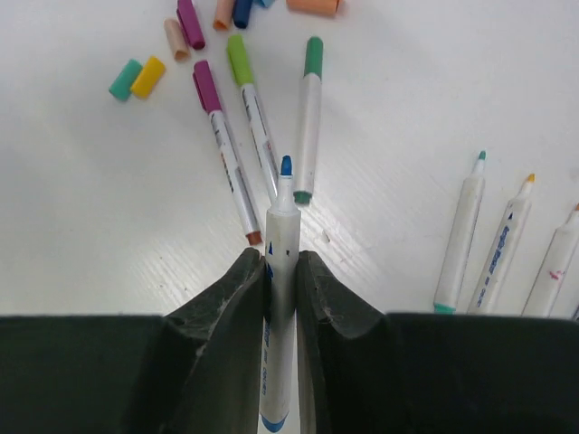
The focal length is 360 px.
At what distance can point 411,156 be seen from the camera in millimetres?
244

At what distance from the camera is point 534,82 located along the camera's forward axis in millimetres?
246

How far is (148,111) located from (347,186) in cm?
15.9

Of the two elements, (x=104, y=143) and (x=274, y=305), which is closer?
(x=274, y=305)

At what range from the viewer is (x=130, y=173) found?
0.848 ft

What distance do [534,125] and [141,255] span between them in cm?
28.5

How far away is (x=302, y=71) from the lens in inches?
10.31

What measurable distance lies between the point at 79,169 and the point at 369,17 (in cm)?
24.6

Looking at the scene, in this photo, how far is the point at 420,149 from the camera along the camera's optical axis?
0.801 feet

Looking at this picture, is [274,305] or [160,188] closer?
[274,305]

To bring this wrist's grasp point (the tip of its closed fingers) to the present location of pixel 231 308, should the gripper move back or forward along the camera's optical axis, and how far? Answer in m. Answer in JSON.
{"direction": "back", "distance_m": 0.066}

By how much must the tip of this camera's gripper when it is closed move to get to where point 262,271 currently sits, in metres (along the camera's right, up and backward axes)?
(-0.006, 0.000, 0.032)

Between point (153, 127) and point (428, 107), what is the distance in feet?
0.656

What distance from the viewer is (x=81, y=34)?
0.283m

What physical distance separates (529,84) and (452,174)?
87 mm

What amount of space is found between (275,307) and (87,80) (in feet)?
0.819

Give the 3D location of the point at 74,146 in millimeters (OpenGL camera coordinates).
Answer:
(-161, 51, -266)

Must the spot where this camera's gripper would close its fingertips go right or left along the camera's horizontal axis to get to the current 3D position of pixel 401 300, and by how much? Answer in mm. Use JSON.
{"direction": "right", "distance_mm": 76}

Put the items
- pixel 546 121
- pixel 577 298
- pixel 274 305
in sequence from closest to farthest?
pixel 274 305, pixel 577 298, pixel 546 121

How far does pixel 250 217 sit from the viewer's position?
23.7cm

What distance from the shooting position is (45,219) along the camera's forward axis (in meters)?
0.257

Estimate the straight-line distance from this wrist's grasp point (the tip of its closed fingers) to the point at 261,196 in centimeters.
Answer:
10.3

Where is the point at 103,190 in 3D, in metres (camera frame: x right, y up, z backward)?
(-0.134, 0.017, -0.258)

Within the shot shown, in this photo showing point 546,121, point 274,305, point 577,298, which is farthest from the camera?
point 546,121

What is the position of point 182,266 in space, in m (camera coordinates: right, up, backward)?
(-0.072, -0.036, -0.243)

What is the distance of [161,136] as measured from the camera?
261mm
